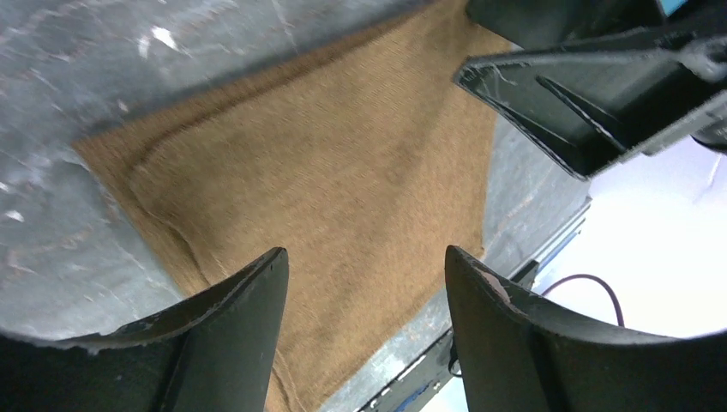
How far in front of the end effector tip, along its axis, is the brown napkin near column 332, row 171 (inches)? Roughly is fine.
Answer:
2 inches.
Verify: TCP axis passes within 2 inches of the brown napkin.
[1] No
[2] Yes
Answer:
[2]
